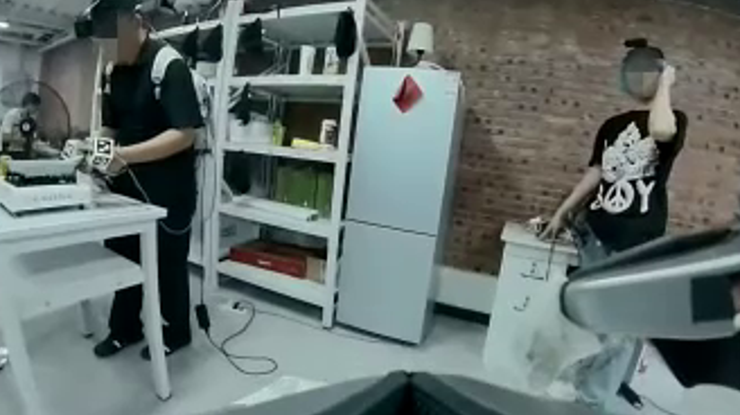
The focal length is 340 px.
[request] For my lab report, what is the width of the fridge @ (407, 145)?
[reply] 0.55 metres
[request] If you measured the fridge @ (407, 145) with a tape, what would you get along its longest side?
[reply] 1.48 metres
